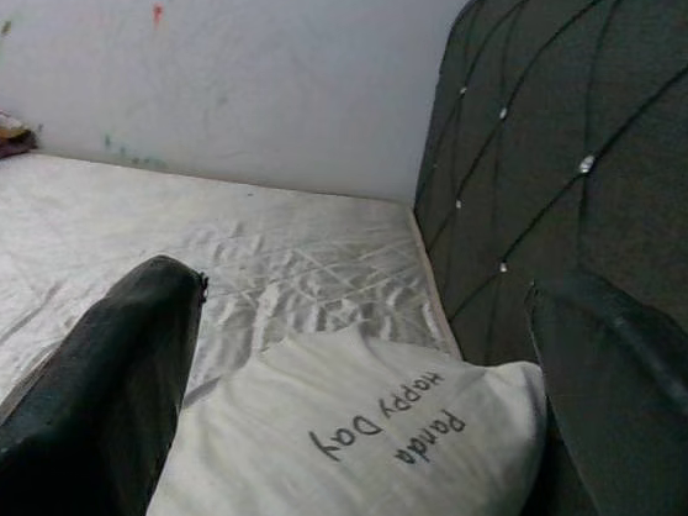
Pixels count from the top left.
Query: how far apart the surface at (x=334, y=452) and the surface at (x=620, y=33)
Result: Roughly 17.7 inches
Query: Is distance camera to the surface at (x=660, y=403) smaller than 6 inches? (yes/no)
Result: Yes
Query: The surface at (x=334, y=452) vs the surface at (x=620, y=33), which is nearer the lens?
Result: The surface at (x=334, y=452)
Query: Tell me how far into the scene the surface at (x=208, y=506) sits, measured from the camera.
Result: Roughly 12.6 inches
